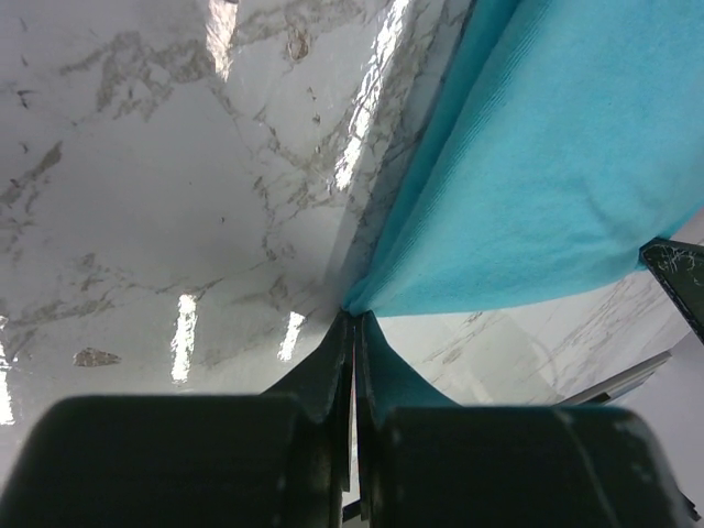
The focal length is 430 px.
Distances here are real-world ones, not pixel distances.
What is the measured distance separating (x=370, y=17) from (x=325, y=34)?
10mm

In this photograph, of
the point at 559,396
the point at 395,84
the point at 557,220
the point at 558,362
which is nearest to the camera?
the point at 395,84

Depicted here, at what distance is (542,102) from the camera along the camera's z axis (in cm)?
12.4

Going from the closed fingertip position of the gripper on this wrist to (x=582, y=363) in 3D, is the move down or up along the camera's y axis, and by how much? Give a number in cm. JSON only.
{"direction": "down", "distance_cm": 7.3}

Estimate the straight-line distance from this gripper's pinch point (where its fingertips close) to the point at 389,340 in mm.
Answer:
34

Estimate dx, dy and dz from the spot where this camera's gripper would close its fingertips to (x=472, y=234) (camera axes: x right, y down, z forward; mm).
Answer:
(42, -29, 3)

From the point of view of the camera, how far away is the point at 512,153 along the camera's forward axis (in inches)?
5.23

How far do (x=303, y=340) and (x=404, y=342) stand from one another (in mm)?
55

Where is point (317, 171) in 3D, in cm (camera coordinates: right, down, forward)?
(-1.0, -2.3, 10.4)

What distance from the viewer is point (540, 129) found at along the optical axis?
0.132m

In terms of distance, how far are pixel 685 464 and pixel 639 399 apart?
0.113 m

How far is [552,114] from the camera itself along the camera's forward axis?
0.131 m

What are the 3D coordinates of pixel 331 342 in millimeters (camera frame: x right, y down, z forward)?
(-7, 20, 111)

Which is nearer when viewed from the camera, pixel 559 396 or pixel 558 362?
pixel 558 362

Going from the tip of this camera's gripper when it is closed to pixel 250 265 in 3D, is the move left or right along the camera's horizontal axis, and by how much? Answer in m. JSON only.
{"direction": "left", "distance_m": 0.027}

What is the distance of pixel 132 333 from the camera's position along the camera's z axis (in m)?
0.108

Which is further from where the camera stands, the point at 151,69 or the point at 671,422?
the point at 671,422

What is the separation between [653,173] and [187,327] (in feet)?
0.675

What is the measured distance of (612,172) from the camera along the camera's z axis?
6.85 inches

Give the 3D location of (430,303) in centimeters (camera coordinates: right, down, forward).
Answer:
(2.8, 1.4, 16.7)

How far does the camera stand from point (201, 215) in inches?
3.77

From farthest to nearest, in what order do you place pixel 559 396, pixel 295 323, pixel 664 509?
1. pixel 559 396
2. pixel 295 323
3. pixel 664 509

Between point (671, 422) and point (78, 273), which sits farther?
point (671, 422)

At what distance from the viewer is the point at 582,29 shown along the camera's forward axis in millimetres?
111

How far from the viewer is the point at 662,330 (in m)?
0.511

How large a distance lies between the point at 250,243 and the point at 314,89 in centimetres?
4.0

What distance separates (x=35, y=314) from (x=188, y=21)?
0.224ft
